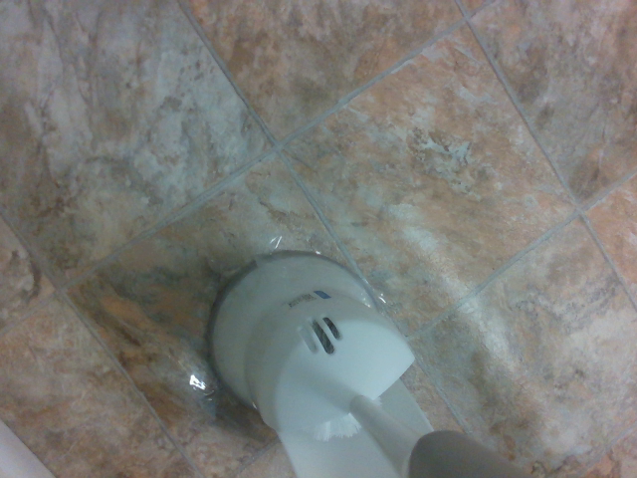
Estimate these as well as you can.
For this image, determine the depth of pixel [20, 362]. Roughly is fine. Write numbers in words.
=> forty-six centimetres
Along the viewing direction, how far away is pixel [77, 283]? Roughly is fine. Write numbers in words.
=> forty-six centimetres
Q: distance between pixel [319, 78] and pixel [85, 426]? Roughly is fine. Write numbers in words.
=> thirty-three centimetres
